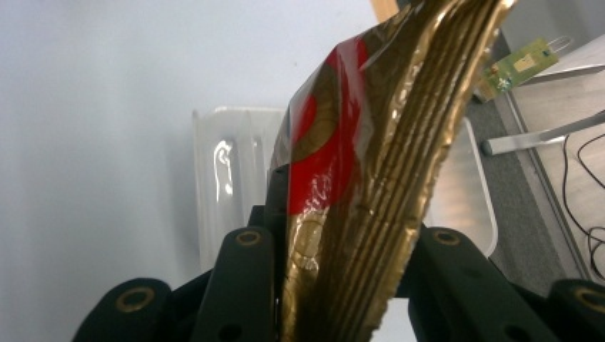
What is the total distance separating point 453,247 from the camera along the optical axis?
0.238 ft

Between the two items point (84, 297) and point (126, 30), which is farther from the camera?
point (126, 30)

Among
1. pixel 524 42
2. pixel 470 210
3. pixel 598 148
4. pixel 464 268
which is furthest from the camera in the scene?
pixel 598 148

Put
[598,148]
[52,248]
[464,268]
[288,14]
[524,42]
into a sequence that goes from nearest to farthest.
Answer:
[464,268], [52,248], [288,14], [524,42], [598,148]

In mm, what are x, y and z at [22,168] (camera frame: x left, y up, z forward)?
(214, 2, 236)

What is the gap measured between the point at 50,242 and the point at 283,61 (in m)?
0.260

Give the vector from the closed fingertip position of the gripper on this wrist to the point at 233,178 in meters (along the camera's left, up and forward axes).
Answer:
(0.071, 0.002, 0.173)

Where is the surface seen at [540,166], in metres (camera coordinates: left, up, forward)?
(-1.012, 0.024, 1.301)

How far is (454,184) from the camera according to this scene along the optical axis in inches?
11.32

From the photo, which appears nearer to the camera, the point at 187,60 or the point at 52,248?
the point at 52,248

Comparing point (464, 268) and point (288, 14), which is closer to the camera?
point (464, 268)

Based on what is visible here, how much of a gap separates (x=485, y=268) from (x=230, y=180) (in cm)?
24.3

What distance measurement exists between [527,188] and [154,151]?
1459mm

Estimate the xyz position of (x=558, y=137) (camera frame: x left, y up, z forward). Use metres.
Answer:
(-1.134, 0.151, 1.353)

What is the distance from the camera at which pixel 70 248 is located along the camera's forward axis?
0.234m

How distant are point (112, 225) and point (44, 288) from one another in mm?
59

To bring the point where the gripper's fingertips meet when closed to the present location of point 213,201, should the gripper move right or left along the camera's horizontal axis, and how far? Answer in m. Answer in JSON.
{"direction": "left", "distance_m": 0.087}

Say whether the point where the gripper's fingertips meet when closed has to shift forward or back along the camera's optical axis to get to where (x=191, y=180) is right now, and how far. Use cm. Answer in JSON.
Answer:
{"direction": "forward", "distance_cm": 16.2}

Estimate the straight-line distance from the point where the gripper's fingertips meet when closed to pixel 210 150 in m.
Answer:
0.197

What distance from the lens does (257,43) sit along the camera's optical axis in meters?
0.325

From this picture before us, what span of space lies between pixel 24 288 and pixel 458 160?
0.358m

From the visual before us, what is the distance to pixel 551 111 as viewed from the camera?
141.6 cm

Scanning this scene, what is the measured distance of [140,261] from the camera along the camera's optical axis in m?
0.248

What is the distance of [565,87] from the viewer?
4.884 feet

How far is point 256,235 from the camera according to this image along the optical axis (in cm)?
7.8

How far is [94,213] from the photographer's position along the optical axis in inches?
9.62

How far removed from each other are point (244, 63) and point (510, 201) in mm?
1294
